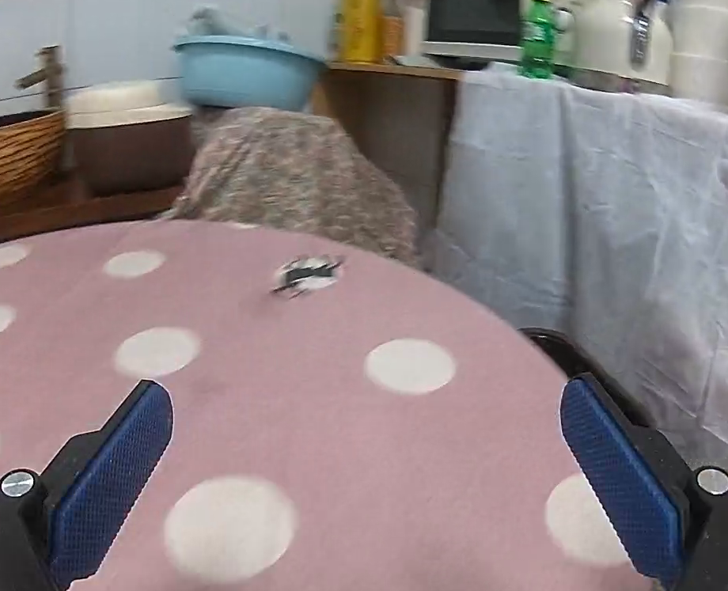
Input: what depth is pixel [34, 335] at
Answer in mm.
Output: Around 363 millimetres.
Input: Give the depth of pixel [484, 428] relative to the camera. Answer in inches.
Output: I'd say 12.3 inches.
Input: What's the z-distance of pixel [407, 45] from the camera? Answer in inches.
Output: 43.1 inches, roughly.
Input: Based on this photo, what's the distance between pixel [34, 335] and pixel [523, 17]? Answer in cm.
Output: Estimated: 92.8 centimetres.
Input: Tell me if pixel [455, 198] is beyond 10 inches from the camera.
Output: yes
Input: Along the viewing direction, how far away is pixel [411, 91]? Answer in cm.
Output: The depth is 124.7 centimetres.
